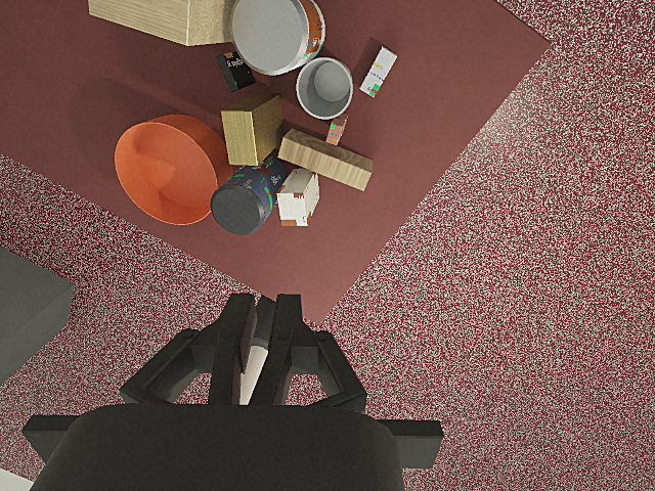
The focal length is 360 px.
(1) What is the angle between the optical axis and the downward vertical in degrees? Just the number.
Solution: 32
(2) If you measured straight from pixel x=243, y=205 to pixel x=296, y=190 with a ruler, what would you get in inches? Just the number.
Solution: 2.6
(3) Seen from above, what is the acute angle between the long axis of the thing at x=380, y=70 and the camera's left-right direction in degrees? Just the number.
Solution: 62
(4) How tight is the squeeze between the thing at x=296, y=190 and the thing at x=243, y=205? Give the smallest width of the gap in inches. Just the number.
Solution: 0.3
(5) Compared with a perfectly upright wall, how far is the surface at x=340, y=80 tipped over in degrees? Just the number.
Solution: 90
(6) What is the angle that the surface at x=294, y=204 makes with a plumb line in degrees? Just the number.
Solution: 90
